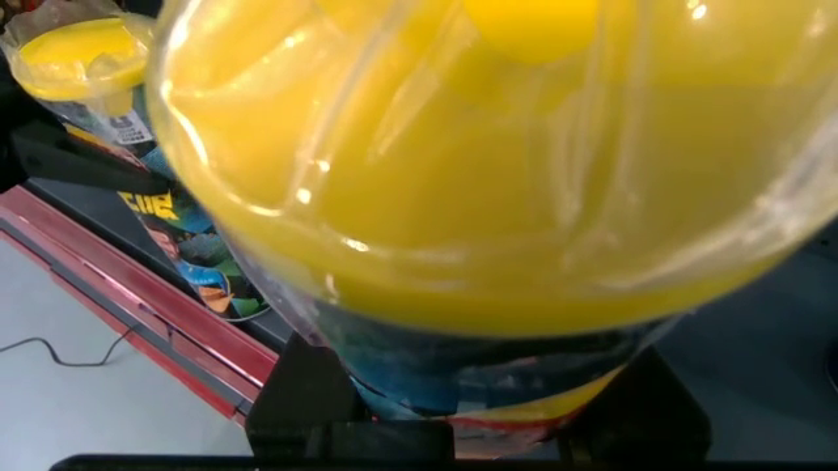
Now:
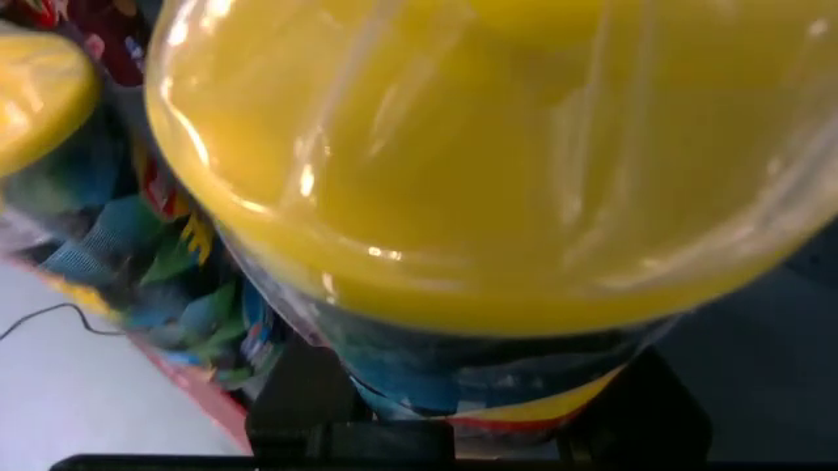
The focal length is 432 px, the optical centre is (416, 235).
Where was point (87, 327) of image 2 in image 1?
[57, 360]
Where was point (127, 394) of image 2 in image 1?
[102, 424]
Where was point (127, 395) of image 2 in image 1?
[102, 425]
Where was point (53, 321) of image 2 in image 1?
[19, 357]
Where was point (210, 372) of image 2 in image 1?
[227, 298]
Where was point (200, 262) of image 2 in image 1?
hidden
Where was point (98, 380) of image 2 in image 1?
[70, 412]
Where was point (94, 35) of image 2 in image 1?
hidden
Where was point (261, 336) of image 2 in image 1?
hidden
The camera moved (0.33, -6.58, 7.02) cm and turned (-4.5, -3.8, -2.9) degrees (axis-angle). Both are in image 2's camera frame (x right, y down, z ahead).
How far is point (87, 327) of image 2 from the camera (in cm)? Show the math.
Match in image 1: (57, 360)
Lens distortion: small
With the camera's turn undone = (57, 360) rotated by (4.5, 3.8, 2.9) degrees = (104, 302)
Shift in y = 302 - 327 = -25 px
Pixels from centre = 302 - 235 = 67 px
Depth = (focal length * move down - pixels from centre * move ahead) / shift = (432 * (-6.58) - 67 * 7.02) / (-25) = (-2842.56 - 470.34) / (-25) = -3312.9 / (-25) = 132.5 cm
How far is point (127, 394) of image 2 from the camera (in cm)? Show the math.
Match in image 1: (102, 424)
Lens distortion: small
With the camera's turn undone = (102, 424) rotated by (4.5, 3.8, 2.9) degrees = (144, 364)
Shift in y = 364 - 394 = -30 px
Pixels from centre = 364 - 235 = 129 px
Depth = (focal length * move down - pixels from centre * move ahead) / shift = (432 * (-6.58) - 129 * 7.02) / (-30) = (-2842.56 - 905.58) / (-30) = -3748.14 / (-30) = 124.9 cm
